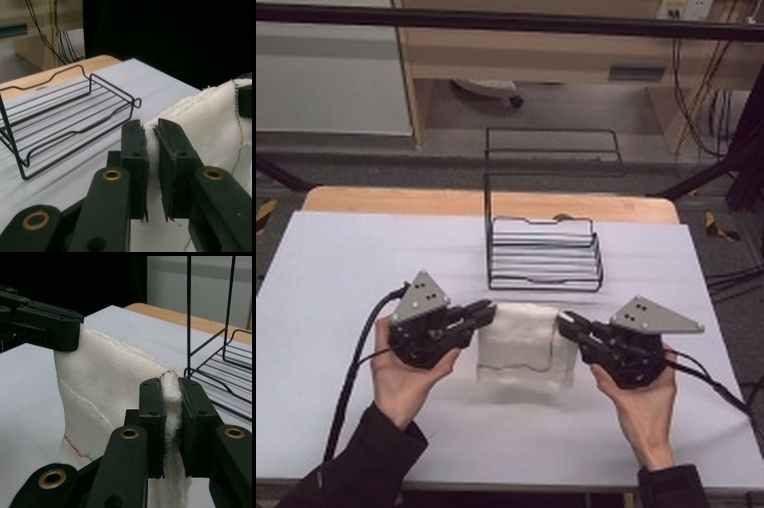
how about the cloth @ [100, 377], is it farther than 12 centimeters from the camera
yes
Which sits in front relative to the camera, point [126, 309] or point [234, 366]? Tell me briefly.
point [234, 366]
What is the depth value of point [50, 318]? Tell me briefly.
The camera is 15.3 centimeters from point [50, 318].
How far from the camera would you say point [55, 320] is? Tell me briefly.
It's roughly 15.3 centimeters from the lens.
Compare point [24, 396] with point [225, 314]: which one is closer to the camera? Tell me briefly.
Closer: point [24, 396]
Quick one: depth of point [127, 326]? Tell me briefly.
Estimated at 56.0 centimeters.
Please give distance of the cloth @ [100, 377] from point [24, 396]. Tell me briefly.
About 28.6 centimeters apart.
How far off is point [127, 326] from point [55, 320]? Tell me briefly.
Around 42.1 centimeters, point to point.
